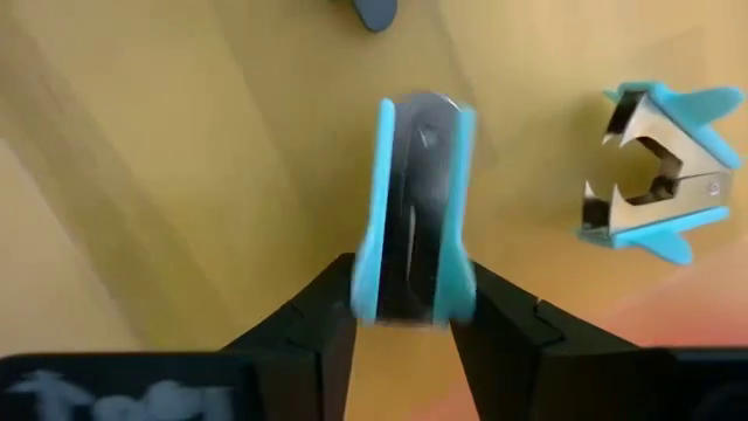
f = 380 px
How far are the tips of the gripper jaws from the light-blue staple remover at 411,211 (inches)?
approx 1.1 inches
